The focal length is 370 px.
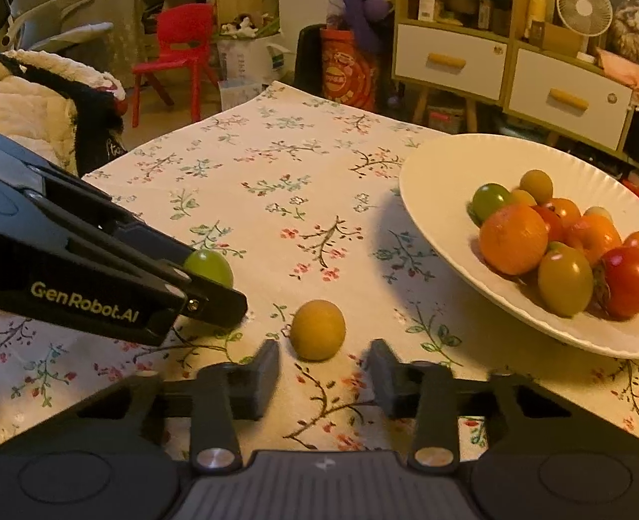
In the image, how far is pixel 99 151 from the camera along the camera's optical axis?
1.494 feet

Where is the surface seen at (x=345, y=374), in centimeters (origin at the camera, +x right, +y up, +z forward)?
(1.1, -5.0, 15.8)

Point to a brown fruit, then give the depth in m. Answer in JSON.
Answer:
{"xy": [318, 330], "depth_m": 0.156}

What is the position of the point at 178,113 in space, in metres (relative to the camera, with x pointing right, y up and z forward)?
(-0.620, 0.642, 1.458)

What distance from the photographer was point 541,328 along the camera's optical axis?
0.122 meters

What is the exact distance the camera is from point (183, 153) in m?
0.339

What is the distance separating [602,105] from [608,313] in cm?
97.0

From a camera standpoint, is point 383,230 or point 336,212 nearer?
point 383,230

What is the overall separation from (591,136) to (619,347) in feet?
3.339

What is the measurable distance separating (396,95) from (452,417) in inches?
52.53

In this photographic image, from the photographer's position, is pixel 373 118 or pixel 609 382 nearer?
pixel 609 382

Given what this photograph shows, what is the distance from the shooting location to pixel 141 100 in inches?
65.62

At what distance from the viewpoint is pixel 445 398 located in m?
0.077

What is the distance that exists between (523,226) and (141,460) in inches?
6.86

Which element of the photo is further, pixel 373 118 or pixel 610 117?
pixel 610 117

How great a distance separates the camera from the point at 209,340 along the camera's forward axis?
17.3 cm

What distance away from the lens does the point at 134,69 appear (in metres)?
1.255

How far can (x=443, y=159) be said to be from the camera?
235mm
